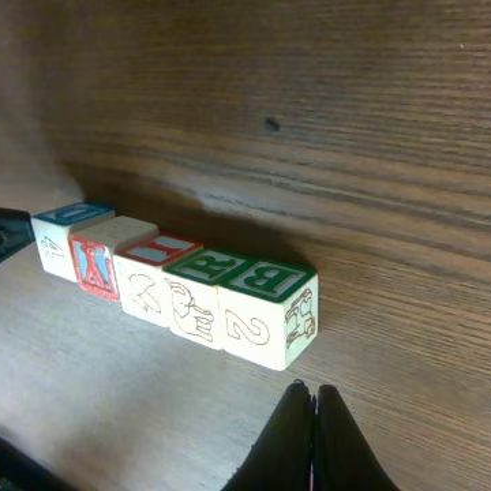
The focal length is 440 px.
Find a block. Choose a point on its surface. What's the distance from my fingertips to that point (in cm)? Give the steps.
Where the fingertips would meet: pixel (308, 406), depth ~ 9.5 cm
Block: pixel (57, 222), depth ~ 21.5 cm
Forward = object depth - fingertip depth = 21.5 - 9.5 = 12.0 cm
Right of the fingertips ~ -12.3 cm
Down from the fingertips ~ -4.5 cm
Distance = sqrt(forward**2 + right**2 + down**2) = sqrt(12.0**2 + (-12.3)**2 + (-4.5)**2) = 17.8 cm
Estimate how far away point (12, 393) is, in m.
0.408
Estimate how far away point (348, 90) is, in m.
0.149
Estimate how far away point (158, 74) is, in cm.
18.8
